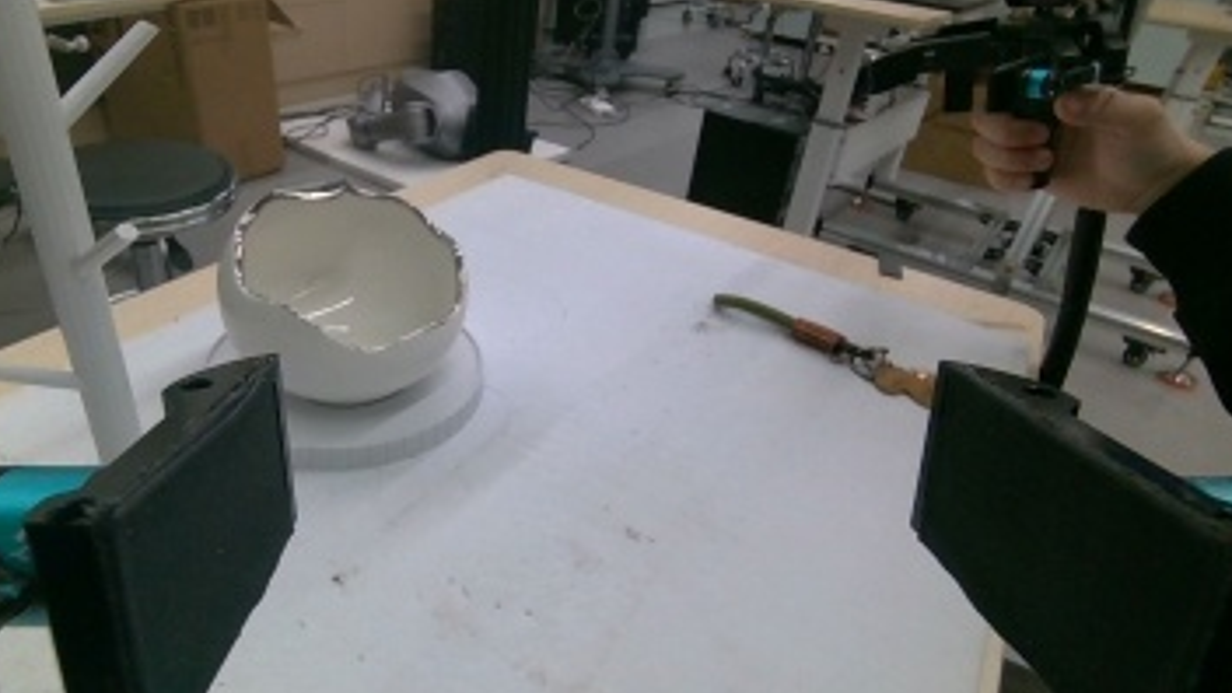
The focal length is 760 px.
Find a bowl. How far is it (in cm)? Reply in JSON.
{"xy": [341, 295], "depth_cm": 46.6}
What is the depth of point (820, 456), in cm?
46.2
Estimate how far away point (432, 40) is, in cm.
360.0
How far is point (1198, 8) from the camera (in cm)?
305.5
